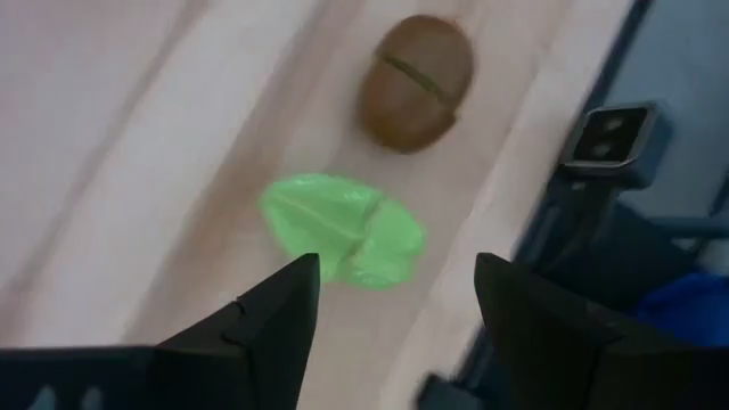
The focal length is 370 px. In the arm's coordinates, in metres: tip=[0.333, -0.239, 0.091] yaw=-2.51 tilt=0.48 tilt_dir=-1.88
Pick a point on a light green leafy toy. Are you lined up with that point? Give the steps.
Light green leafy toy: pixel (333, 218)
Going straight down, the gripper lands at: (337, 241)
Error right in the picture ~ -0.001 m
Error up in the picture ~ 0.011 m
Picture right, in the arm's axes = (cos(yaw), sin(yaw)) = (cos(-2.51), sin(-2.51)) = (-0.807, -0.590)
Picture up, in the arm's axes = (-sin(yaw), cos(yaw)) = (0.590, -0.807)
Move = error right * picture right + error up * picture up = -0.001 * (-0.807, -0.590) + 0.011 * (0.590, -0.807) = (0.007, -0.008) m
Goal = tip + move = (0.333, -0.239) + (0.007, -0.008) = (0.340, -0.247) m
Length of the move = sqrt(0.007**2 + (-0.008)**2) = 0.011 m
Lined up (within 0.02 m)? 0.011 < 0.02, so yes
